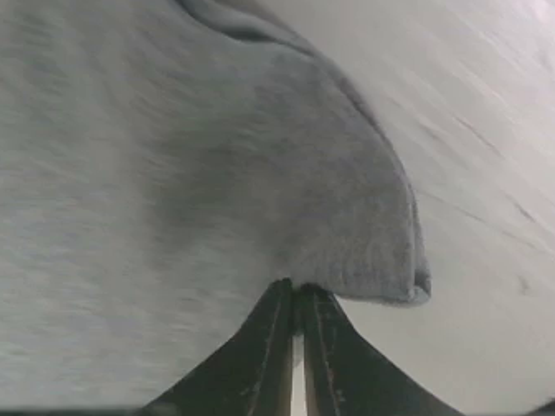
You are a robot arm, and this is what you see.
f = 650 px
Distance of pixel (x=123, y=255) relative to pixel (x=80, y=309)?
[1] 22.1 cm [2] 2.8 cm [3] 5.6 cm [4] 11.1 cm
2
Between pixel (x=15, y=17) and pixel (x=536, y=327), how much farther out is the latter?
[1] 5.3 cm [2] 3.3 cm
2
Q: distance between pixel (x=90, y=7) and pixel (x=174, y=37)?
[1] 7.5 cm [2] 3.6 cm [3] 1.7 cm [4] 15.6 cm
3
